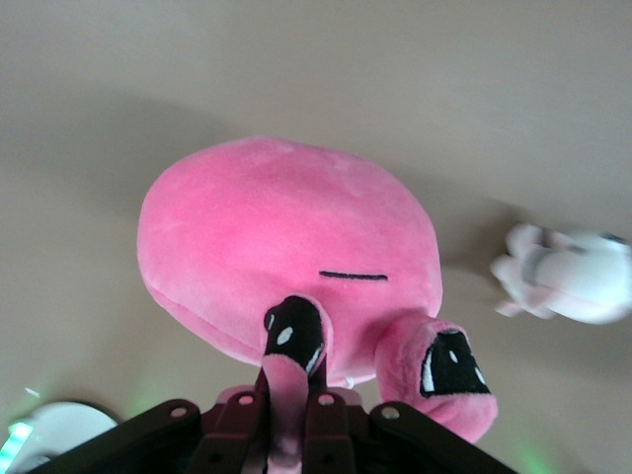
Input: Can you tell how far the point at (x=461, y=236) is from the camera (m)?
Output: 0.57
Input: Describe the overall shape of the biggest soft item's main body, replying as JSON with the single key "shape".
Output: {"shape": "rounded oval"}
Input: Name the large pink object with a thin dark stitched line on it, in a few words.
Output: A plush toy
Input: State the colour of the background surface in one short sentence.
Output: The background surface is greyish beige.
